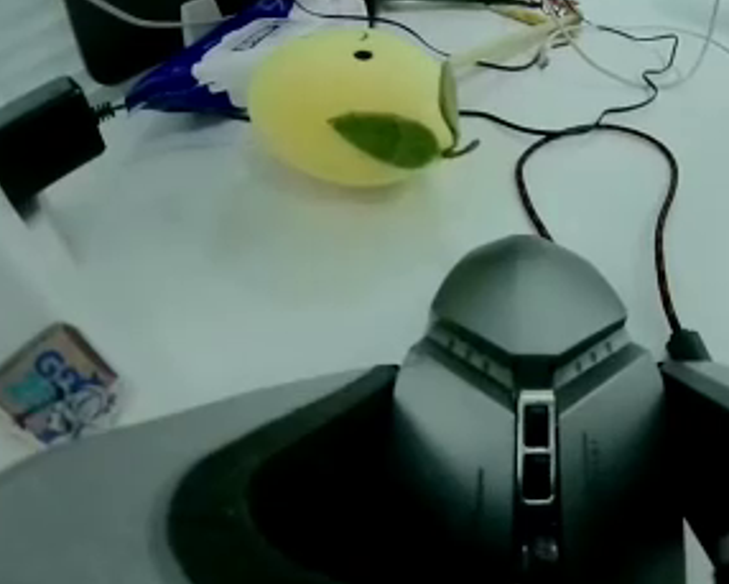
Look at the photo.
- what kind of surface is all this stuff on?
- It's all on a plain white surface, like a tabletop.
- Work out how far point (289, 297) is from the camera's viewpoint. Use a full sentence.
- The distance from the camera to point (289, 297) is 152 mm.
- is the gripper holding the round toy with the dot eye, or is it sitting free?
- It's sitting free on the surface, not held.
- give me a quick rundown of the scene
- A yellow rounded object with green leaf shapes and a black dot sits on a white surface, near a blue and white packet and a black adapter-like block. Thin cables run across the back and right side, and a small colorful printed item is at the left. A dark grey device with a domed top fills the bottom of the view.
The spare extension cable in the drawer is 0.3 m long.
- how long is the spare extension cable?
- 0.3 m
